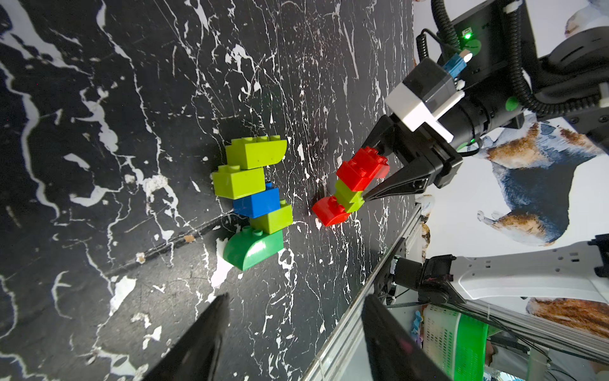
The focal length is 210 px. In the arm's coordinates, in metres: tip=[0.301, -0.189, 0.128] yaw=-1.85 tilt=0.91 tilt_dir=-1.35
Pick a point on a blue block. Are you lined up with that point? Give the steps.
Blue block: at (254, 205)
Where the gripper would land if lowered vertically: (190, 246)
Error right in the image ≈ 0.039 m
Error up in the image ≈ 0.030 m
Image right, in the arm's axes = (cos(yaw), sin(yaw)) = (cos(-1.85), sin(-1.85)) = (-0.276, -0.961)
Image up, in the arm's axes = (-sin(yaw), cos(yaw)) = (0.961, -0.276)
Move = error right × image right + error up × image up = 0.039 × (-0.276, -0.961) + 0.030 × (0.961, -0.276) = (0.018, -0.046) m
Target = tip + move = (0.301, -0.189) + (0.018, -0.046) = (0.319, -0.235) m
Distance to move = √(0.018² + (-0.046)²) = 0.049 m
Lined up (within 0.02 m)? 0.049 ≥ 0.02, so no
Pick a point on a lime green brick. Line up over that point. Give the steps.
Lime green brick: at (261, 151)
Where the gripper would land if lowered vertically: (190, 246)
Error right in the image ≈ 0.045 m
Error up in the image ≈ 0.071 m
Image right, in the arm's axes = (cos(yaw), sin(yaw)) = (cos(-1.85), sin(-1.85)) = (-0.276, -0.961)
Image up, in the arm's axes = (-sin(yaw), cos(yaw)) = (0.961, -0.276)
Move = error right × image right + error up × image up = 0.045 × (-0.276, -0.961) + 0.071 × (0.961, -0.276) = (0.056, -0.063) m
Target = tip + move = (0.301, -0.189) + (0.056, -0.063) = (0.357, -0.252) m
Distance to move = √(0.056² + (-0.063)²) = 0.084 m
Already lined up (within 0.02 m)? 0.084 ≥ 0.02, so no
